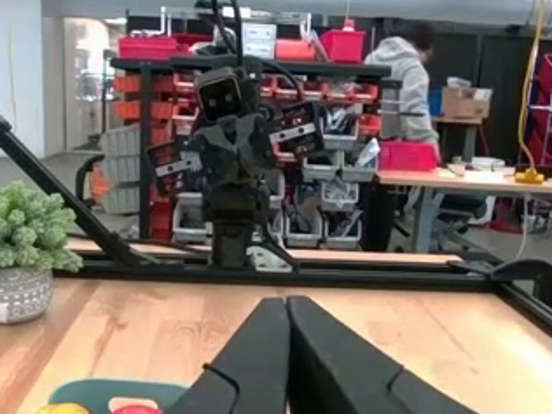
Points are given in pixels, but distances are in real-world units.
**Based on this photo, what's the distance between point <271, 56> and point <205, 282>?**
1.72 metres

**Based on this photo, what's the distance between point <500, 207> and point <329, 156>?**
1.65 metres

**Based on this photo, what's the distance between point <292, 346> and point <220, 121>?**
0.55 metres

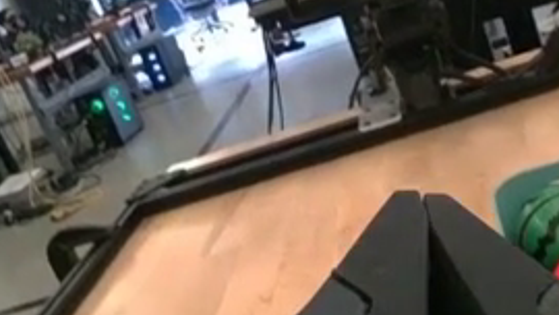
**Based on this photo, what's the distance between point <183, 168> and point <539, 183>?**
0.55 metres

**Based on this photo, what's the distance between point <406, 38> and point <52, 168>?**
3.85 metres

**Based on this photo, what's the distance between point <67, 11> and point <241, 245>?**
4.65 metres

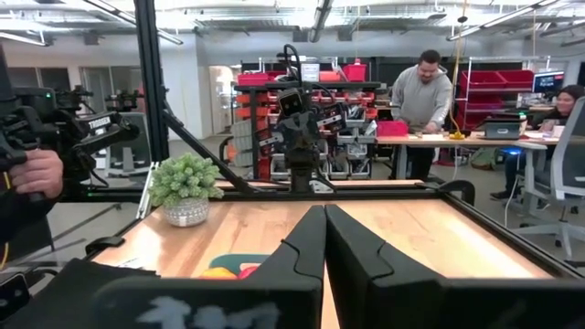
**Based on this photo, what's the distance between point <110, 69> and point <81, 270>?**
5.49 metres

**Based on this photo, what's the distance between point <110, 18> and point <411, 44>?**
4.88 metres

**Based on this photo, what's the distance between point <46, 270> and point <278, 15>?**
4.99 metres

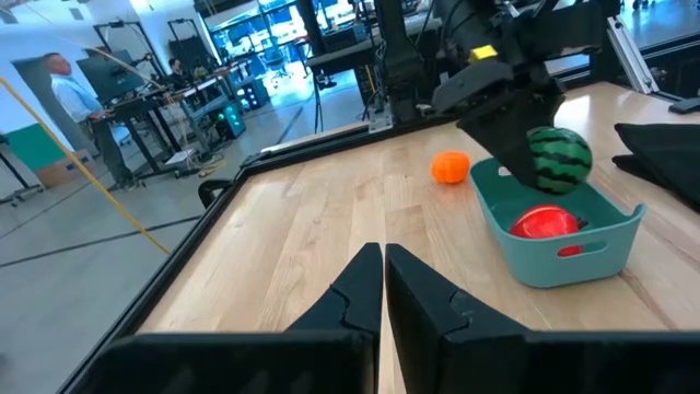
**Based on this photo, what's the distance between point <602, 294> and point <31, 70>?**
5.87 metres

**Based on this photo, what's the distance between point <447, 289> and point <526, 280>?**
0.25 metres

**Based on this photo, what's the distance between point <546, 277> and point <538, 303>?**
0.02 metres

